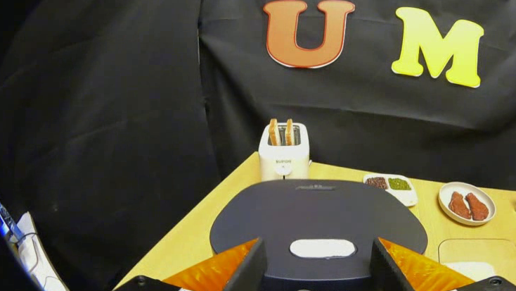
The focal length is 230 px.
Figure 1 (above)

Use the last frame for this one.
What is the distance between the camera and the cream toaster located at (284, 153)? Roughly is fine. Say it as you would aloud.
Forty-seven centimetres
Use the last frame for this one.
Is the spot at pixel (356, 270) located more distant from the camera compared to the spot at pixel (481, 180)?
No
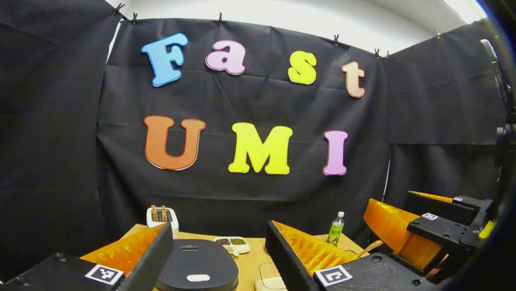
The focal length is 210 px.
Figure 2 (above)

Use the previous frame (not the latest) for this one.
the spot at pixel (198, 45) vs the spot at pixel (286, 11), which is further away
The spot at pixel (198, 45)
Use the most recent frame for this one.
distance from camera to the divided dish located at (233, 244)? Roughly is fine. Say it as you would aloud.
Seventy-six centimetres
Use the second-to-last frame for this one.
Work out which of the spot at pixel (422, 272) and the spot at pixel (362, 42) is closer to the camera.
The spot at pixel (422, 272)
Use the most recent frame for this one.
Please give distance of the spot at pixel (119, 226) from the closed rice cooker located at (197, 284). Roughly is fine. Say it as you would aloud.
Eighty-two centimetres
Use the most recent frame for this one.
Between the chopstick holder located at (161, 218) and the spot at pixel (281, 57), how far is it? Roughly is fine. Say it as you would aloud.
One hundred eleven centimetres
